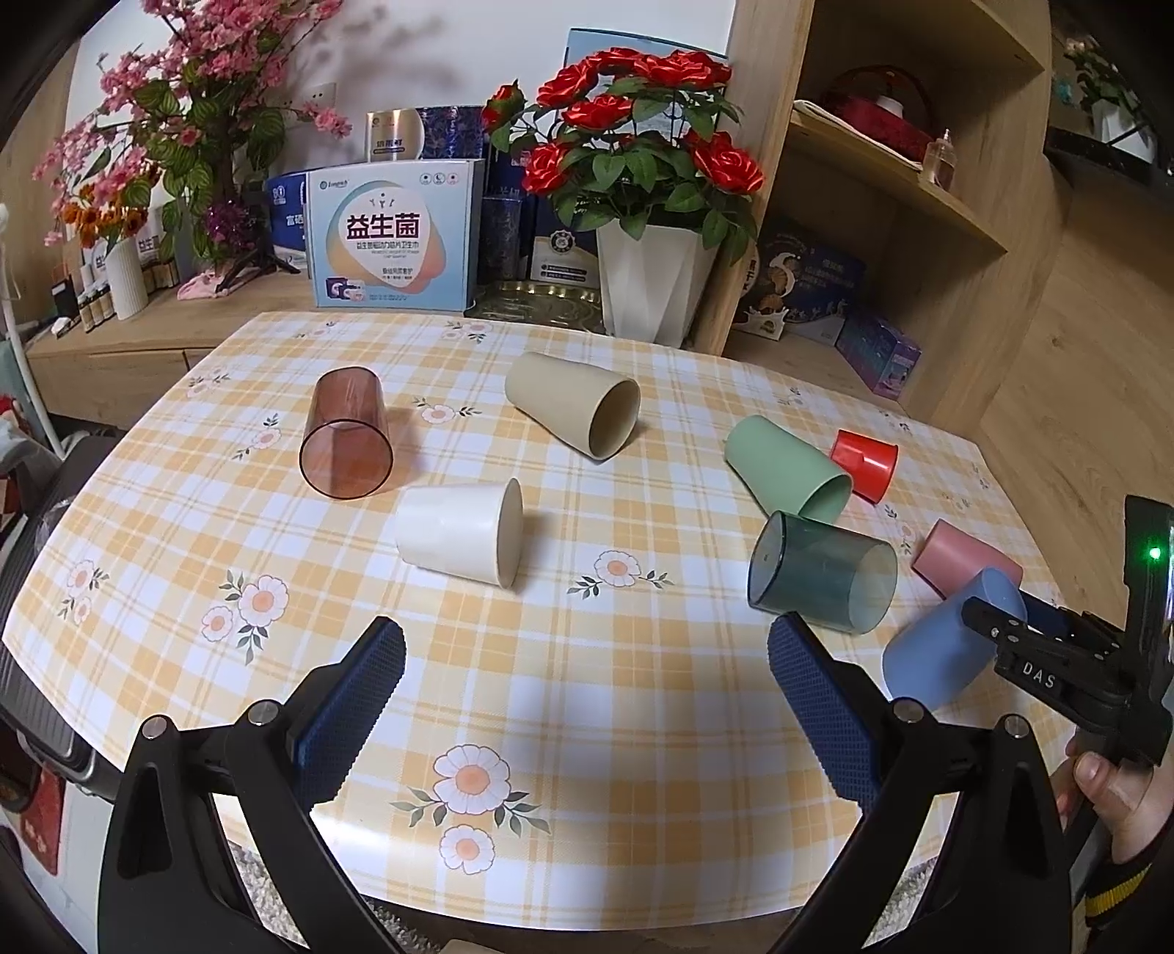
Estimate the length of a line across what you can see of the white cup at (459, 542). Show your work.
Actual size ≈ 5.2 cm
Opposite edges: (458, 484), (460, 576)
Apparent size = √((460 − 458)² + (576 − 484)²) = 92 px
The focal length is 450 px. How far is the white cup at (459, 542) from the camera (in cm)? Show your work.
Depth = focal length × actual size / apparent size = 450 × 5.2 / 92 = 25.4 cm
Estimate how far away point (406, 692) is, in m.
0.21
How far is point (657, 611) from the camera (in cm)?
27.9
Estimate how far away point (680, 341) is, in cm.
59.9
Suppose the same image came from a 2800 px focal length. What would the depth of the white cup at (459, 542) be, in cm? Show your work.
Depth = focal length × actual size / apparent size = 2800 × 5.2 / 92 = 158.3 cm
